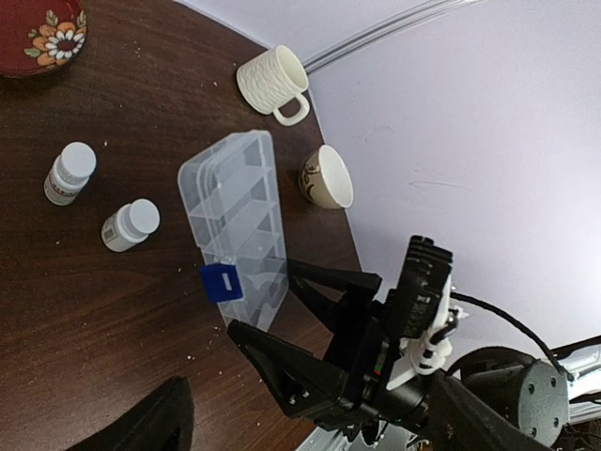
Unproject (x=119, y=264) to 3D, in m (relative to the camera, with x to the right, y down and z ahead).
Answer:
(-0.172, 0.027, 0.252)

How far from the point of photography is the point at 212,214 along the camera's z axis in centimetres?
14.6

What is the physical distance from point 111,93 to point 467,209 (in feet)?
2.18

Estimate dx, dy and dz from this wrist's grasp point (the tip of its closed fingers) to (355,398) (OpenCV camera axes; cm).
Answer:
(2.6, 4.2, 7.2)

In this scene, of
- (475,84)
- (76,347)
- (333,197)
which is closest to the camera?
(76,347)

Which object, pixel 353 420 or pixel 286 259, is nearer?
pixel 353 420

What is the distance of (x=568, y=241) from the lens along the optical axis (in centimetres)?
51.5

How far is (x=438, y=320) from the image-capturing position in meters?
0.14

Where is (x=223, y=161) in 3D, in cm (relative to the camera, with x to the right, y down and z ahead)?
(-4.0, -3.5, 14.3)

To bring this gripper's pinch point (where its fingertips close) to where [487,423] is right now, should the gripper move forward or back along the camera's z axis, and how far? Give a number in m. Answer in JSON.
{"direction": "back", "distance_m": 0.031}

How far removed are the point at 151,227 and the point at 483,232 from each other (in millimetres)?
627

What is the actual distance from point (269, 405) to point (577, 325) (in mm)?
662

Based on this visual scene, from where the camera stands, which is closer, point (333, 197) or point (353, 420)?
point (353, 420)

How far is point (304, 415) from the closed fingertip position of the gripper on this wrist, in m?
0.12

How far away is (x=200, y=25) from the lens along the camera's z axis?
1.404 ft

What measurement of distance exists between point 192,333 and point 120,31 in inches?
14.76

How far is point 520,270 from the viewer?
0.57 meters

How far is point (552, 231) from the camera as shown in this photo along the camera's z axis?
1.745ft

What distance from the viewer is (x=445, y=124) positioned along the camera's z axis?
0.63 metres

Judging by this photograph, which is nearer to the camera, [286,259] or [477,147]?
[286,259]

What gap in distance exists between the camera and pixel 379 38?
67.3cm

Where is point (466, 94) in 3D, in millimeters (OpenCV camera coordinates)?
(350, -313, 597)

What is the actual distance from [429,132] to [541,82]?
29.6 centimetres

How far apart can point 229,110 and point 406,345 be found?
41.1 centimetres

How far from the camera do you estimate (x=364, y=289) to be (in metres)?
0.23

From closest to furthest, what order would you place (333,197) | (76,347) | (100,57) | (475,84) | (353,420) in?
(353,420)
(76,347)
(100,57)
(333,197)
(475,84)

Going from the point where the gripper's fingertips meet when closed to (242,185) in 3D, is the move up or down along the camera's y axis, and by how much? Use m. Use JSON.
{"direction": "up", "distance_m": 0.079}
